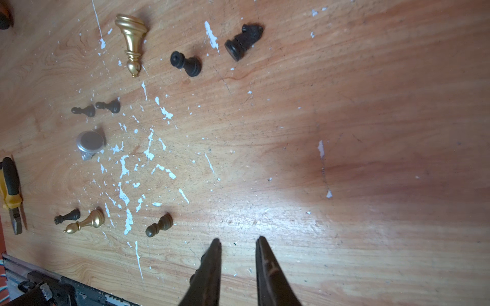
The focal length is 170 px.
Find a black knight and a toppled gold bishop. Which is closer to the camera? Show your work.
Black knight: at (243, 40), depth ~ 14.3 cm
Toppled gold bishop: at (131, 40), depth ~ 18.8 cm
Compare the depths: 14.3 < 18.8
Answer: black knight
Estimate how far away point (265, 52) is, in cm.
14.7
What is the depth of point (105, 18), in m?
0.23
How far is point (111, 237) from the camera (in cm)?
26.1
